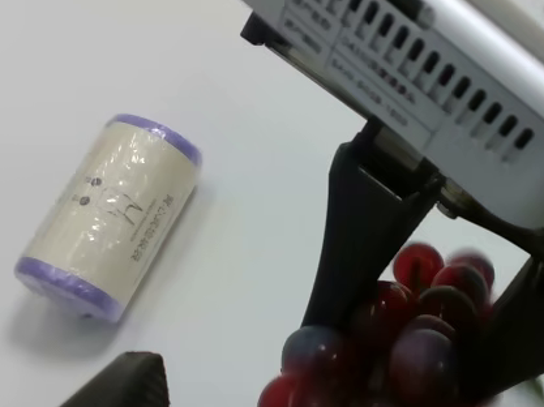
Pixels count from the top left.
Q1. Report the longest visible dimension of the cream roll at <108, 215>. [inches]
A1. 4.6 in

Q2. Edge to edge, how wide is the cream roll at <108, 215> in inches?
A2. 2.5 in

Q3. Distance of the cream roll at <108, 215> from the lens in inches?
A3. 18.2 in

